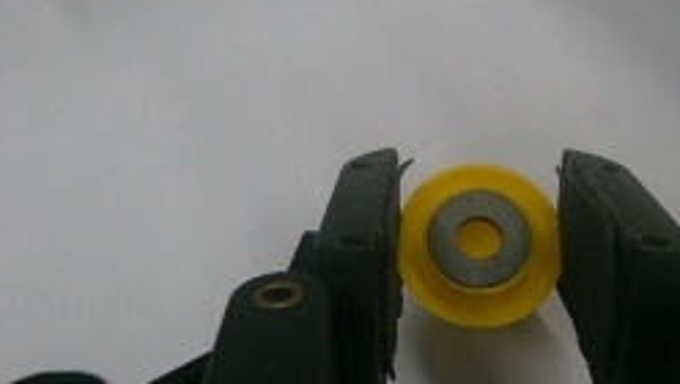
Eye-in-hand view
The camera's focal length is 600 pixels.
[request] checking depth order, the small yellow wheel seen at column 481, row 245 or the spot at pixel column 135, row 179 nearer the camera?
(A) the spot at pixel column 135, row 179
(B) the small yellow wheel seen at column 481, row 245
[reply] B
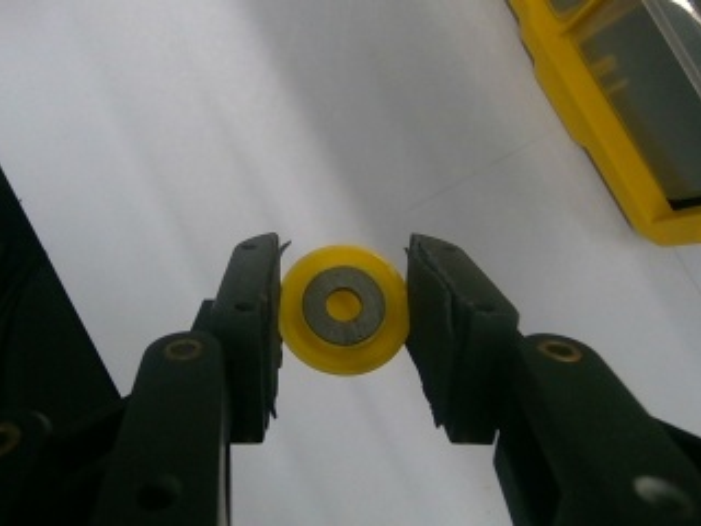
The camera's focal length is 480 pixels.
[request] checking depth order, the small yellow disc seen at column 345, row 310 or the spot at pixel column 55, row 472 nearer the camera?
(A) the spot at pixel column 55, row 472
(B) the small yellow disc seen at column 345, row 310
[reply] A
